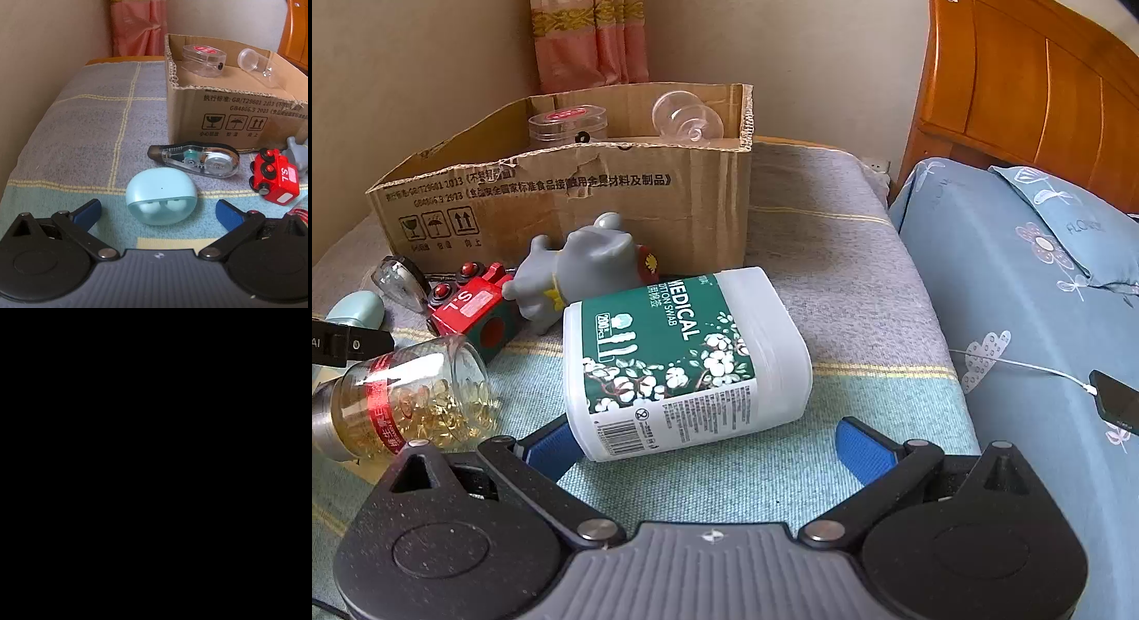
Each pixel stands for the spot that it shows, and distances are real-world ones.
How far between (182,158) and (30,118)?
0.29m

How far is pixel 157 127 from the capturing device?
0.687ft

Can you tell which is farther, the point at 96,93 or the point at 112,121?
the point at 96,93

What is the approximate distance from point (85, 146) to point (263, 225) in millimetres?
183

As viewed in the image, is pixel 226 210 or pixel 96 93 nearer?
pixel 226 210

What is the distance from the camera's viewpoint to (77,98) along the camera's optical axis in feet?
0.82

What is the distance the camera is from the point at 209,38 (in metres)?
0.29

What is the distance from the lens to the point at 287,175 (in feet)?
0.43

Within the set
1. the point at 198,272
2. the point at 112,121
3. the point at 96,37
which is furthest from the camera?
the point at 96,37

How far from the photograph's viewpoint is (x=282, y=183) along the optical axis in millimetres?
127

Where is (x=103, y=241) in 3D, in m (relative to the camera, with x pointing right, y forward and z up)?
(-0.042, 0.128, -0.071)

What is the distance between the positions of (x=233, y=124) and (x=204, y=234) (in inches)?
4.04

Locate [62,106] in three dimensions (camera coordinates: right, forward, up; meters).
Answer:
(-0.140, 0.238, 0.072)

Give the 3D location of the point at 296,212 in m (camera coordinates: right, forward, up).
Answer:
(0.113, 0.100, -0.046)

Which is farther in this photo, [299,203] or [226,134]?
[226,134]

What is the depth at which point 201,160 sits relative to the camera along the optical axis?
0.492 ft

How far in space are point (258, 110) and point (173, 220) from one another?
0.12 meters

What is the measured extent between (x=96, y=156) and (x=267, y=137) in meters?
0.18

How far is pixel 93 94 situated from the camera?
25.7cm

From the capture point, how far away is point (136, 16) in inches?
20.35

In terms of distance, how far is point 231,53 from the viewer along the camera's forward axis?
0.30 metres

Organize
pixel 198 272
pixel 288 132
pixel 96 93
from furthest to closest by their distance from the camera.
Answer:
pixel 96 93, pixel 288 132, pixel 198 272

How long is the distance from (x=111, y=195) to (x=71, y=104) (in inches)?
6.50
